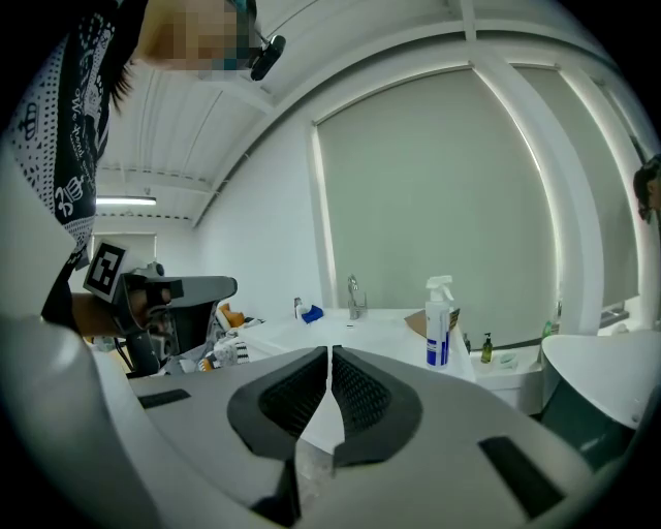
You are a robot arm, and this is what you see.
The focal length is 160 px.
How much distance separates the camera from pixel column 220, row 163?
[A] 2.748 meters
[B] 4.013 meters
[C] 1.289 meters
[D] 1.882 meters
D
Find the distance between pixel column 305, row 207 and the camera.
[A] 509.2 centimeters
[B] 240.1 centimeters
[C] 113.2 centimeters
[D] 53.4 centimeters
C
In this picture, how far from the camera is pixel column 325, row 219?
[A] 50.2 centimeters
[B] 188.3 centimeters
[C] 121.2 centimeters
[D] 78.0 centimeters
C
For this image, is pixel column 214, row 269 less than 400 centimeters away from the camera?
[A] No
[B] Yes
B
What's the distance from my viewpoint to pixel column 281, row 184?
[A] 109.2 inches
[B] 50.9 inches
B
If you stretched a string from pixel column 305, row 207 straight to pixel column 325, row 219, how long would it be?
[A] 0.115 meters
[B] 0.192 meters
B
